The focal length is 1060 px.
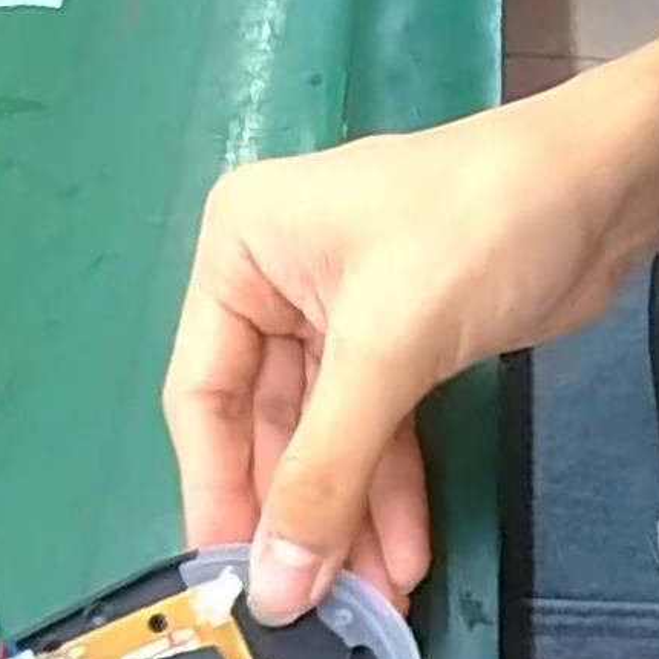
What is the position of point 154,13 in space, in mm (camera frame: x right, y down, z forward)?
(-64, -114, 373)

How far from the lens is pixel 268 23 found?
0.371 meters

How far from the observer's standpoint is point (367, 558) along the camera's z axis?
0.241 m

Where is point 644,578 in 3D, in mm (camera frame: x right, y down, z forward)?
(100, 78, 350)

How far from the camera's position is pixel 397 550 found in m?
0.245

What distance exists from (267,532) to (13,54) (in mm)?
216

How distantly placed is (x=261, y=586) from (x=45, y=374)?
0.115m

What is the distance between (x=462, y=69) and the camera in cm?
35.4

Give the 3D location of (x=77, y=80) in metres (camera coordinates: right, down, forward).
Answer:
(-0.087, -0.086, 0.359)

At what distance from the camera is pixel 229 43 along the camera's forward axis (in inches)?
14.48

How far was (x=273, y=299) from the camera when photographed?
0.240 metres

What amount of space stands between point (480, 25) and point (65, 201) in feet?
0.506

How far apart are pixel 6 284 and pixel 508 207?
0.170 metres

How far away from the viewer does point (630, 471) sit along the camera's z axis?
0.372 m

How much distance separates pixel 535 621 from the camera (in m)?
0.356

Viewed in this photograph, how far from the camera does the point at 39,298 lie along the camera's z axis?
320mm
